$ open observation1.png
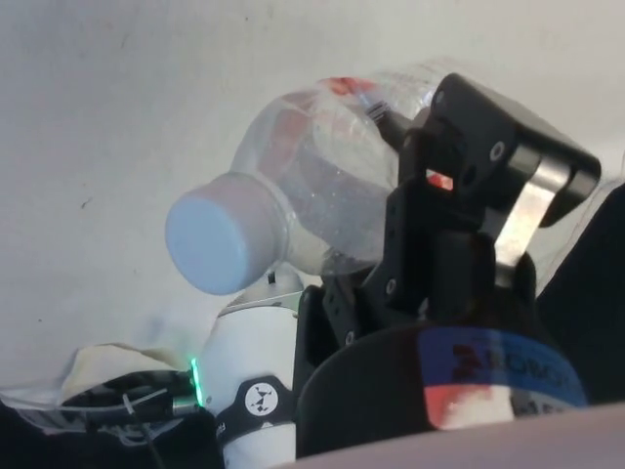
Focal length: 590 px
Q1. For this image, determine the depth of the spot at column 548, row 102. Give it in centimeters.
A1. 55.4 cm

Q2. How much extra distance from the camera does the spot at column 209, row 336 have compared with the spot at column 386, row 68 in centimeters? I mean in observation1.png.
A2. 23.8 cm

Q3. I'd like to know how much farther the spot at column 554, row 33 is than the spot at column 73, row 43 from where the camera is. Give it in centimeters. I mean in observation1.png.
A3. 9.2 cm

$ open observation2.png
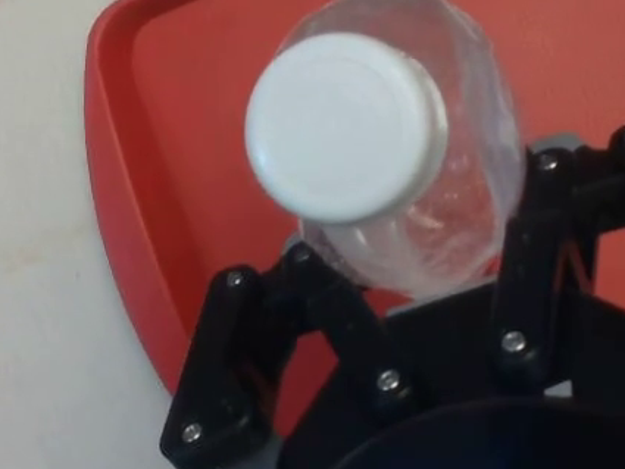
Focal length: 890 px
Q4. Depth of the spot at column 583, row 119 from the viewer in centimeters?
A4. 41.6 cm

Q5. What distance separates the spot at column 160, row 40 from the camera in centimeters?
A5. 43.6 cm

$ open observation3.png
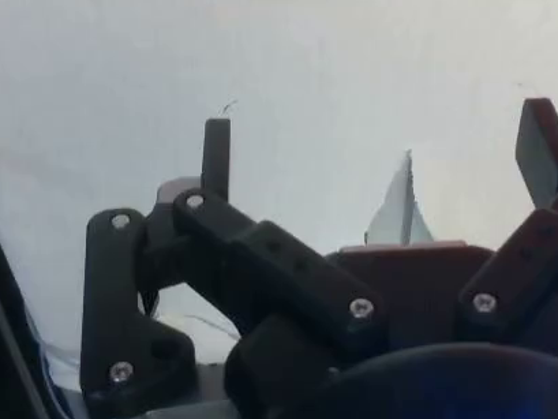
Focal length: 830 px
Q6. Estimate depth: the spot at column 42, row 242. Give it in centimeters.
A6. 78.2 cm

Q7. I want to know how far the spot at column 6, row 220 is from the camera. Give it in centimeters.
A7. 75.9 cm

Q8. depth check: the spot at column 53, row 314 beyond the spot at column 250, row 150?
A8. Yes

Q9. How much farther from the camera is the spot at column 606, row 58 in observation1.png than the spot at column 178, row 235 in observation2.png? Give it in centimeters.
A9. 9.4 cm

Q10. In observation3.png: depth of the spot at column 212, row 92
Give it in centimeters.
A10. 65.4 cm

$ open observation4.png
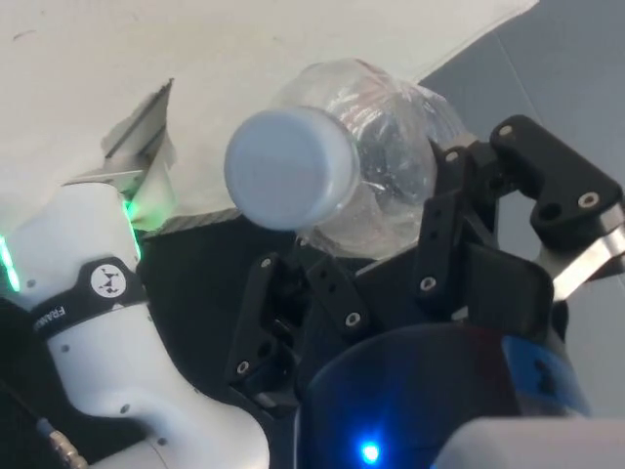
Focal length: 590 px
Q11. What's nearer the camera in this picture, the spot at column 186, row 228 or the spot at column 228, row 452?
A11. The spot at column 228, row 452

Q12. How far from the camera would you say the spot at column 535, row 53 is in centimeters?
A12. 131.4 cm

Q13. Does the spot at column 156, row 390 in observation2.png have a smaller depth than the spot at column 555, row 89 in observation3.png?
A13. Yes

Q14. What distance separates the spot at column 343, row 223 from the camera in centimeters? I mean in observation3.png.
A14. 75.4 cm

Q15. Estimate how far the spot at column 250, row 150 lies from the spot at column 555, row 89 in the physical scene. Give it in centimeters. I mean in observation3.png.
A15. 24.6 cm

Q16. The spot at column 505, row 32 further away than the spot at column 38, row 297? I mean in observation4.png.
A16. Yes

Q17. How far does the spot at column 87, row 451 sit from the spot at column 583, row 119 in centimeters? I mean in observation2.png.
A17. 28.9 cm

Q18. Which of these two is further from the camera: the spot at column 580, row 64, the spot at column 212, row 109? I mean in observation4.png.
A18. The spot at column 580, row 64

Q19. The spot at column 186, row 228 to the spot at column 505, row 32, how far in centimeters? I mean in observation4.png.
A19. 84.5 cm

